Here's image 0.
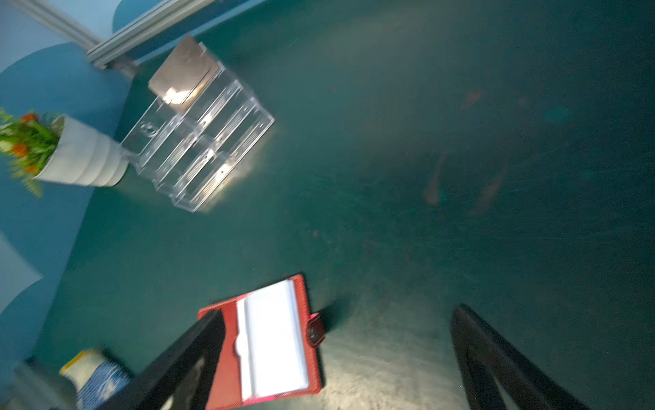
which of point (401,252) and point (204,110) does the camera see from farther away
point (204,110)
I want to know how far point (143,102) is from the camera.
about 59.5 cm
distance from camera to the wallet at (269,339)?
about 25.6 cm
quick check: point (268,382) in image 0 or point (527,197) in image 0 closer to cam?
point (527,197) in image 0
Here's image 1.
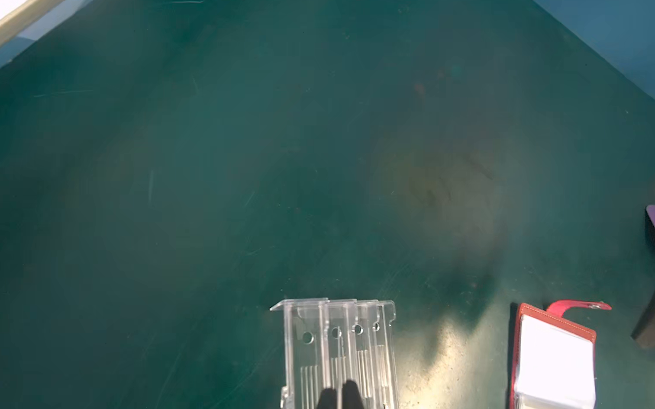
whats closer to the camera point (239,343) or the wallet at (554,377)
point (239,343)
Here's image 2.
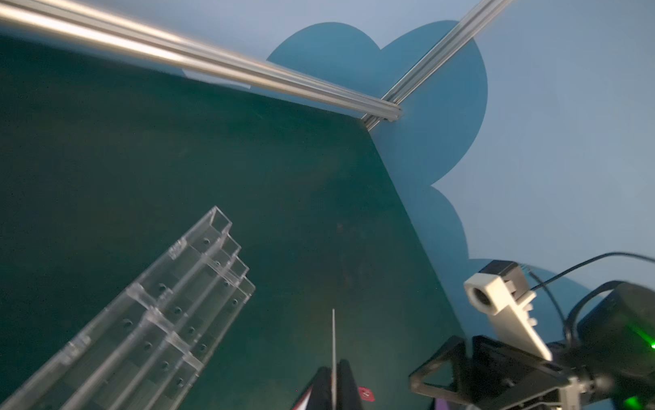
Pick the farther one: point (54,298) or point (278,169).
point (278,169)
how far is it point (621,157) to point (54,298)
about 84.3 cm
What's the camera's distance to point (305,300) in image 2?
about 40.9 cm
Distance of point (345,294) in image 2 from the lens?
about 46.6 cm
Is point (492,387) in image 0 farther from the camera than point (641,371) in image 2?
nope
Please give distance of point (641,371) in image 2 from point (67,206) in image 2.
about 55.3 cm
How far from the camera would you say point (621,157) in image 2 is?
about 49.4 cm
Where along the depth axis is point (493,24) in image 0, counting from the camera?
about 24.8 cm
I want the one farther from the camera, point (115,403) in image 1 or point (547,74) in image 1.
point (547,74) in image 1
